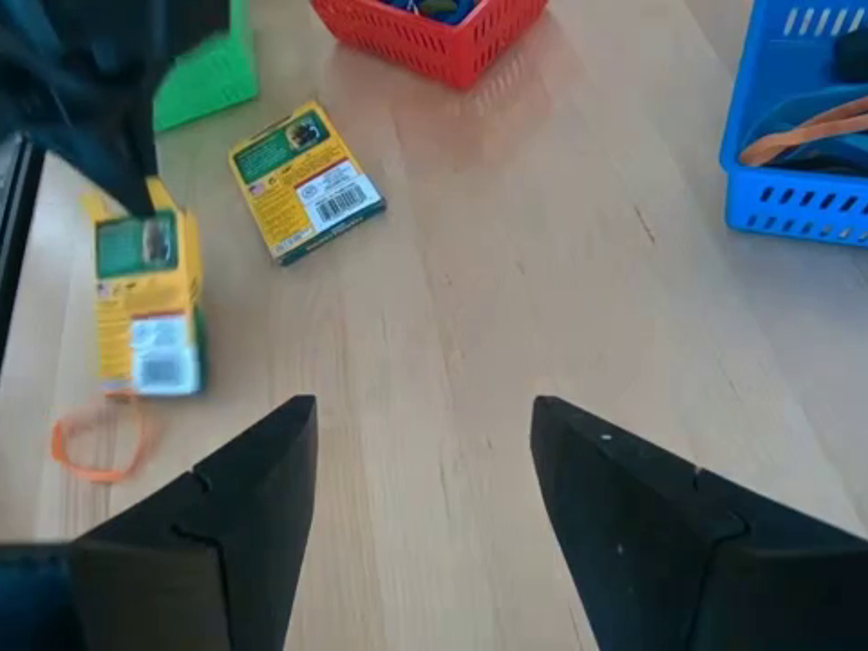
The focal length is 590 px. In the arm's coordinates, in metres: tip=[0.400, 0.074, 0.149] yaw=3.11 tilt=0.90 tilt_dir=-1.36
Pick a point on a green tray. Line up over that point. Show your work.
Green tray: at (208, 82)
Going straight down, the gripper lands at: (518, 546)
Gap right in the image ≈ -0.172 m
Gap up in the image ≈ 0.303 m
Image right, in the arm's axes = (cos(yaw), sin(yaw)) = (cos(3.11), sin(3.11)) = (-1.000, 0.032)
Image up, in the arm's axes = (-sin(yaw), cos(yaw)) = (-0.032, -1.000)
Move = gap right × image right + gap up × image up = -0.172 × (-1.000, 0.032) + 0.303 × (-0.032, -1.000) = (0.162, -0.309) m
New position = tip + move = (0.400, 0.074) + (0.162, -0.309) = (0.562, -0.235) m
Distance to move = √(0.162² + (-0.309)²) = 0.349 m
Lined up already (within 0.02 m)? 0.349 ≥ 0.02, so no
